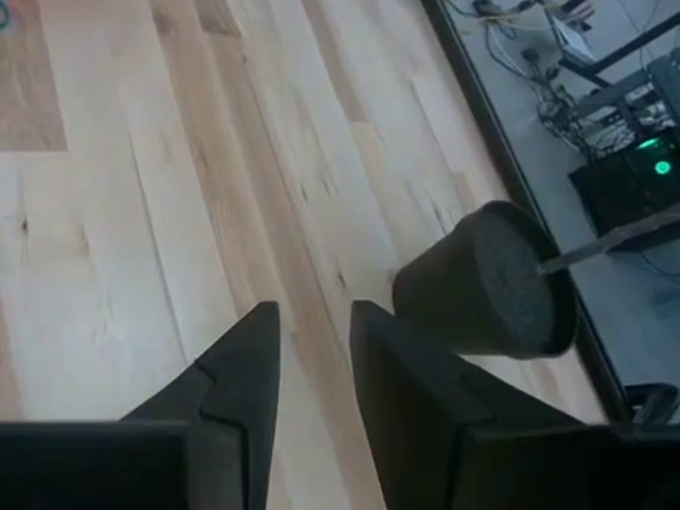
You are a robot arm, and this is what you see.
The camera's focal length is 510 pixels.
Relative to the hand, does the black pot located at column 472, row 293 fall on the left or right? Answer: right
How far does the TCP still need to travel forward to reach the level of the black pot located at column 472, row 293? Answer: about 22 centimeters
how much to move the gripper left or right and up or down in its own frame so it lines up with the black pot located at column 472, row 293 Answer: right 13 centimeters, then down 11 centimeters
